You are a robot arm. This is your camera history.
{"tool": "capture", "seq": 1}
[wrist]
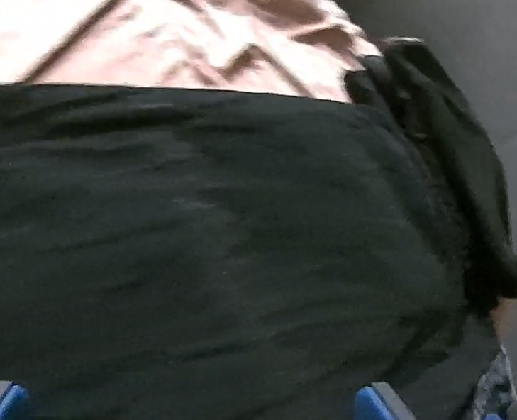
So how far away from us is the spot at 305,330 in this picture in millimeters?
216 mm
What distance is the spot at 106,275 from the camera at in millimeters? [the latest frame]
173 mm
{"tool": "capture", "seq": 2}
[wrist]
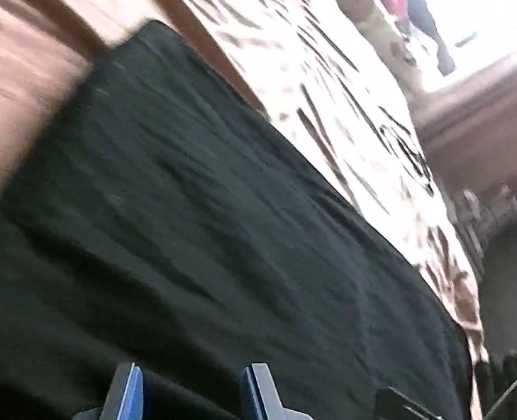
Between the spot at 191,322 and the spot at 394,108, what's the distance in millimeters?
1183 mm
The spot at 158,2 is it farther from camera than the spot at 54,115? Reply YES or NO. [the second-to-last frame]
YES
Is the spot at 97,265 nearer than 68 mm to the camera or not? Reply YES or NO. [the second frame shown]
NO
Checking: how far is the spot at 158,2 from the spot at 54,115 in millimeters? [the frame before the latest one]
227 mm
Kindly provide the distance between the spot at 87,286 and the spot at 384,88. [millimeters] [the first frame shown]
417 mm
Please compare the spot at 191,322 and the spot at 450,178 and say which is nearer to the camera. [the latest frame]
the spot at 191,322
